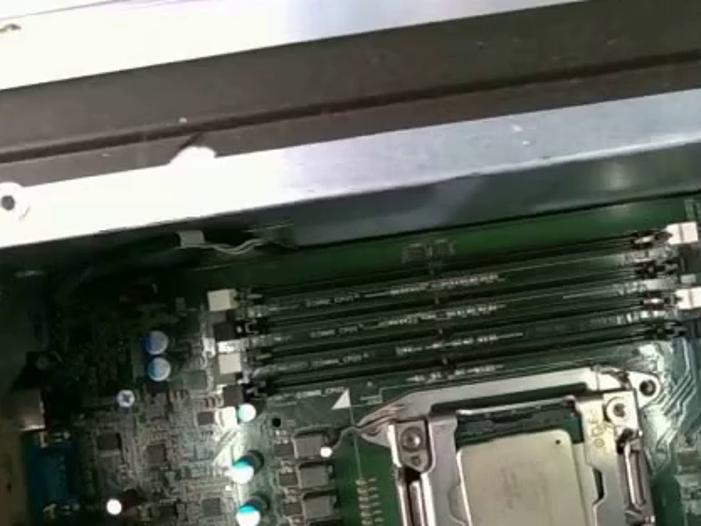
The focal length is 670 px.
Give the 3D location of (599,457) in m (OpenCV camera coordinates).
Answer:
(0.082, 0.064, 0.213)

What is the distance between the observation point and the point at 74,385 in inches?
9.02

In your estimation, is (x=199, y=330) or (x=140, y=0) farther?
(x=140, y=0)

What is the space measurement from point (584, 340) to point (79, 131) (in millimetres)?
184

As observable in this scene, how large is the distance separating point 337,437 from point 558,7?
0.574 ft

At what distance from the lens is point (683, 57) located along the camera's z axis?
0.078 m

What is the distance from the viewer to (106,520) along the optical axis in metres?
0.220

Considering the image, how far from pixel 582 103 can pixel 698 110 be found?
0.014m

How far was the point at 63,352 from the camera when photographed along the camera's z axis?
0.232 meters

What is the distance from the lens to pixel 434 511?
21.4 centimetres

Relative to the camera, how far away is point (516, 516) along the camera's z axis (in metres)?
0.212

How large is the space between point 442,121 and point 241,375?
0.514 feet

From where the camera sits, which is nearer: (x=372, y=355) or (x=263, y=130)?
(x=263, y=130)

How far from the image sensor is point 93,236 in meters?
0.083

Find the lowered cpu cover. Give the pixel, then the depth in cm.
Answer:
(412, 491), 21.8 cm

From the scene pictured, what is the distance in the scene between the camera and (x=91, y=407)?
0.230m

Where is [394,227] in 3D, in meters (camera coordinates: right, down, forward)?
(0.015, -0.012, 0.222)

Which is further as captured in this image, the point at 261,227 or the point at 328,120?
the point at 261,227
